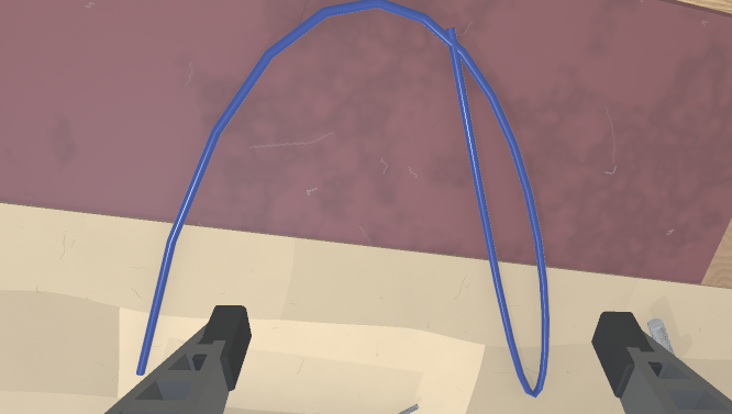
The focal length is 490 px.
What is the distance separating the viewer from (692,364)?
0.281 meters

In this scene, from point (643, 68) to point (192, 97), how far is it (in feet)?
0.649

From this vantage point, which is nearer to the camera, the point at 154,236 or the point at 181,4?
the point at 181,4

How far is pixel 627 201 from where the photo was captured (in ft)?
0.795

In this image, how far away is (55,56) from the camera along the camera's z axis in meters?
0.200

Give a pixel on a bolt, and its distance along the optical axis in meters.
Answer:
(402, 413), 0.272 meters

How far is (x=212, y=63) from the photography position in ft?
0.672

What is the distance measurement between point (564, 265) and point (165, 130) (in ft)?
0.662

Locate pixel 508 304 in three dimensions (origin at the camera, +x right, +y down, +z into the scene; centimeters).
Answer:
(7.5, 5.2, 25.6)

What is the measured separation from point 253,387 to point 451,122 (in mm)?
170

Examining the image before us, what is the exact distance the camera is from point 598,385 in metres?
0.281

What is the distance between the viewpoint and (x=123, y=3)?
7.67 inches

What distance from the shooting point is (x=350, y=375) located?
0.863ft

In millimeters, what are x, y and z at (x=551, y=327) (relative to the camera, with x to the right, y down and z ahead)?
(101, 66, 263)

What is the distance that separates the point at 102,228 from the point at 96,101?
0.183 ft

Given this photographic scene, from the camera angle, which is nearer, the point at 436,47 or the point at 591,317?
the point at 436,47

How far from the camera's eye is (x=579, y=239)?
248 millimetres
